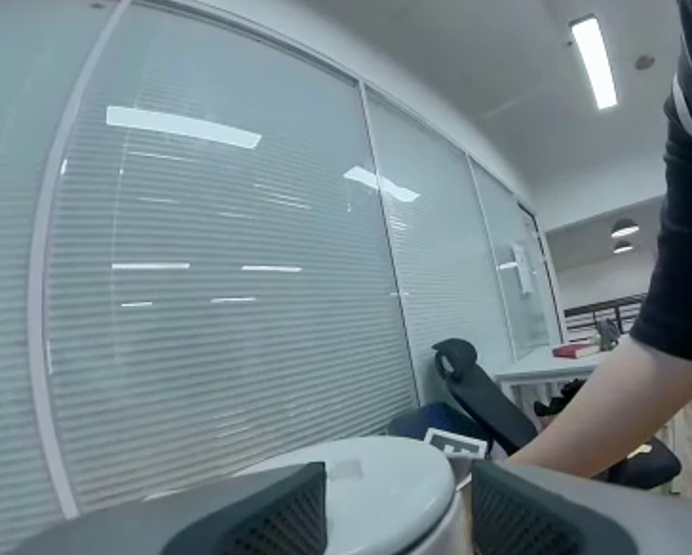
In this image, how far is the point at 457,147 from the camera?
1932mm

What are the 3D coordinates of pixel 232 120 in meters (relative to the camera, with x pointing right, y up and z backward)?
(-0.366, 0.495, -0.879)

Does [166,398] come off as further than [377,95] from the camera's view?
No

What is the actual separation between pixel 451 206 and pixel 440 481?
1.688 m

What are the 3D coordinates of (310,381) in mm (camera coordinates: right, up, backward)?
(-107, -290, -790)

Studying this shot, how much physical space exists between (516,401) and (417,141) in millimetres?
1629

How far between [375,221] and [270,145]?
0.470m

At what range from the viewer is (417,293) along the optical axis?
3.866 feet

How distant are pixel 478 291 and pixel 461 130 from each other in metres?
1.475

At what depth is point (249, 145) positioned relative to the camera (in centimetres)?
89.3

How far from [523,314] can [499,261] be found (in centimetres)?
51.5

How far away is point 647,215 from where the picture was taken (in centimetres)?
248.0

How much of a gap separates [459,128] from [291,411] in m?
2.387

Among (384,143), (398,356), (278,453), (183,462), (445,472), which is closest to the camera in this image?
(445,472)

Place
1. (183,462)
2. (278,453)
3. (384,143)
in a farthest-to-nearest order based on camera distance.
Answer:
(384,143), (278,453), (183,462)

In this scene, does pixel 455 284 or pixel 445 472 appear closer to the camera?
pixel 445 472

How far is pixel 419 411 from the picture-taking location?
0.907m

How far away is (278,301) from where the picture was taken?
2.663ft

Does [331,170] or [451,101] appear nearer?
[331,170]

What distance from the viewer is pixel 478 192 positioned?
195.4 centimetres

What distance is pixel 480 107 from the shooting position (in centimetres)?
259.7

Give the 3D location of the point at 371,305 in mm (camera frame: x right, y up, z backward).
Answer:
(89, -97, -1015)

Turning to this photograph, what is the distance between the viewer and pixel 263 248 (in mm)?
831
